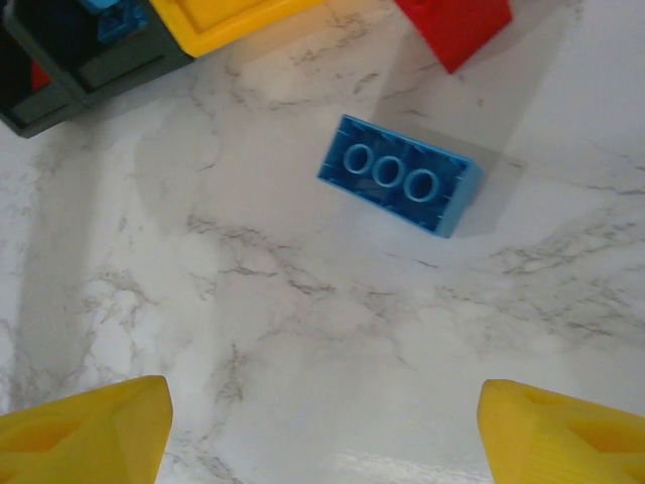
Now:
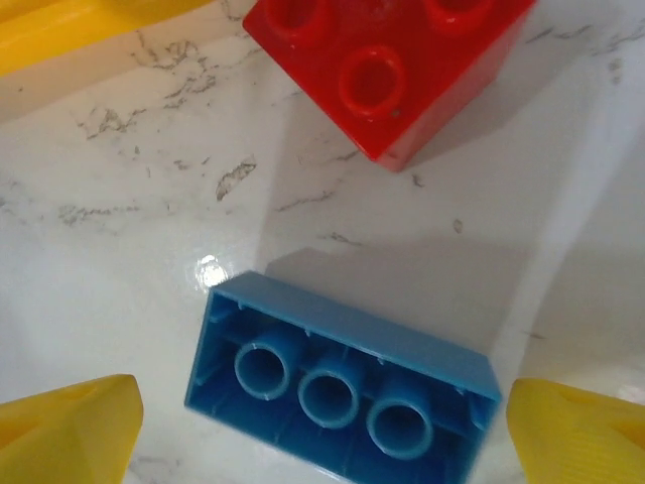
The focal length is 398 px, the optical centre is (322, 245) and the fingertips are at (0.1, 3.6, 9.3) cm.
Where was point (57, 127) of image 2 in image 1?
[280, 60]
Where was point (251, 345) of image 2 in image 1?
[355, 145]
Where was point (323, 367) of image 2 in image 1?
[388, 155]
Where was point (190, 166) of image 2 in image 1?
[343, 76]
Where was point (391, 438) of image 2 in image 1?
[416, 191]
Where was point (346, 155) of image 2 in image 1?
[425, 66]
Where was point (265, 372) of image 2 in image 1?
[360, 161]
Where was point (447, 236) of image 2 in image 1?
[474, 108]
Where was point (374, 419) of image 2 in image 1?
[409, 181]
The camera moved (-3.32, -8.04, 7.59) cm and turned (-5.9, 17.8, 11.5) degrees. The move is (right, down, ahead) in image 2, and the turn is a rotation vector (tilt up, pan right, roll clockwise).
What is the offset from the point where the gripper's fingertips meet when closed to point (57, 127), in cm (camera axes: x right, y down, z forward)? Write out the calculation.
Match in image 1: (280, 60)
Lens distortion: small
With the camera's turn undone = (280, 60) rotated by (5.9, -17.8, -11.5) degrees = (91, 12)
Shift in y = 12 - 127 = -115 px
Pixels from centre = 12 - 245 = -233 px
Depth = (focal length × move down - pixels from centre × move ahead) / shift = (398 × (-8.04) - (-233) × 7.59) / (-115) = (-3199.92 - (-1768.47)) / (-115) = -1431.45 / (-115) = 12.4 cm
Right of the camera = (x - centre x) × depth / focal length = (57 - 322) × 12.4 / 398 = -8.3 cm
Down from the camera = (y - centre y) × depth / focal length = (127 - 245) × 12.4 / 398 = -3.7 cm
Offset = (right, down, depth) - fingertips = (-8.3, -3.7, 12.4) - (0.1, 3.6, 9.3) = (-8.4, -7.3, 3.1) cm
Is that point where the fingertips would close? no
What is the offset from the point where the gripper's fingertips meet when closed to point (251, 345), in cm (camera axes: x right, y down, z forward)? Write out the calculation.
Match in image 1: (355, 145)
Lens distortion: small
With the camera's turn undone = (355, 145) rotated by (5.9, -17.8, -11.5) degrees = (203, 104)
Shift in y = 104 - 345 = -241 px
Pixels from centre = 104 - 245 = -141 px
Depth = (focal length × move down - pixels from centre × move ahead) / shift = (398 × (-8.04) - (-141) × 7.59) / (-241) = (-3199.92 - (-1070.19)) / (-241) = -2129.73 / (-241) = 8.8 cm
Right of the camera = (x - centre x) × depth / focal length = (251 - 322) × 8.8 / 398 = -1.6 cm
Down from the camera = (y - centre y) × depth / focal length = (345 - 245) × 8.8 / 398 = 2.2 cm
Offset = (right, down, depth) - fingertips = (-1.6, 2.2, 8.8) - (0.1, 3.6, 9.3) = (-1.7, -1.4, -0.5) cm
Is that point where the fingertips would close? maybe
